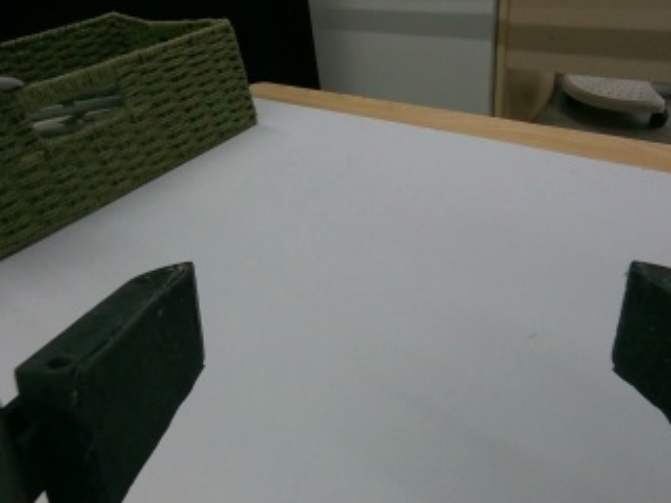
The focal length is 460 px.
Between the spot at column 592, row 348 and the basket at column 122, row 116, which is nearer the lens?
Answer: the spot at column 592, row 348
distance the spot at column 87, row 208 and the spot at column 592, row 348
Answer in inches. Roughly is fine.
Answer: about 17 inches
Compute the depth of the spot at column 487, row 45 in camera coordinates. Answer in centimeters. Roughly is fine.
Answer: about 137 centimeters
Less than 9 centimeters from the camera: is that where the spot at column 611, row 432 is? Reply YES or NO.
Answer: NO
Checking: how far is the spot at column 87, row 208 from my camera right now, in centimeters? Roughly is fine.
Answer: about 45 centimeters
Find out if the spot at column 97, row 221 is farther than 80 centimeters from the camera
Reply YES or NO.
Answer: NO
